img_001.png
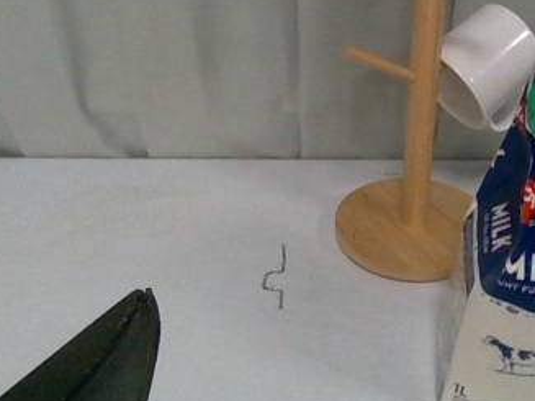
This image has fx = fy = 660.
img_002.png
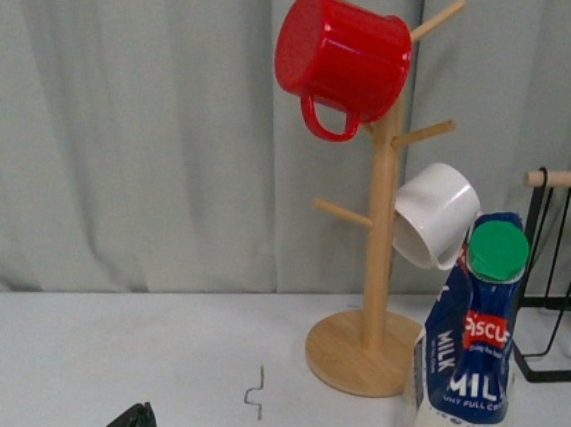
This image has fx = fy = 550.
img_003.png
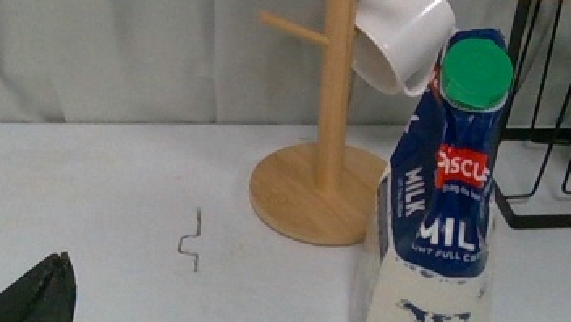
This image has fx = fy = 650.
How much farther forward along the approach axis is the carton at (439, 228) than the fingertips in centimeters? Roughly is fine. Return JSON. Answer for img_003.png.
{"result_cm": 15}

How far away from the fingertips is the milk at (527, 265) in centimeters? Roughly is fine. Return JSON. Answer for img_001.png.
{"result_cm": 20}

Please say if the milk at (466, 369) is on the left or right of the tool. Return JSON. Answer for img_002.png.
{"result": "right"}

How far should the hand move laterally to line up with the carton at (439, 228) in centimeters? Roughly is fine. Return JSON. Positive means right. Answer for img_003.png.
{"right_cm": 7}

